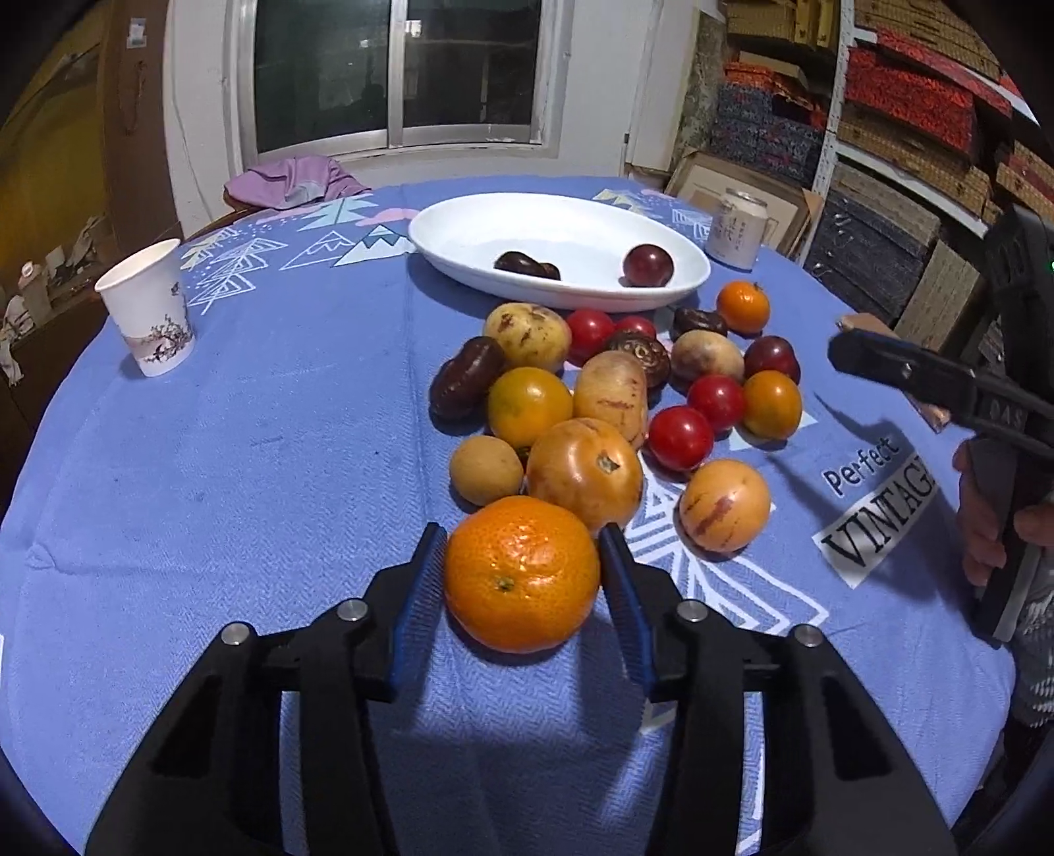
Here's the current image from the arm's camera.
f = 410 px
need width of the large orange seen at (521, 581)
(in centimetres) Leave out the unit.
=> 4.3
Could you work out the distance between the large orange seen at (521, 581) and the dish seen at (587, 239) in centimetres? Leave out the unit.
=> 36.5
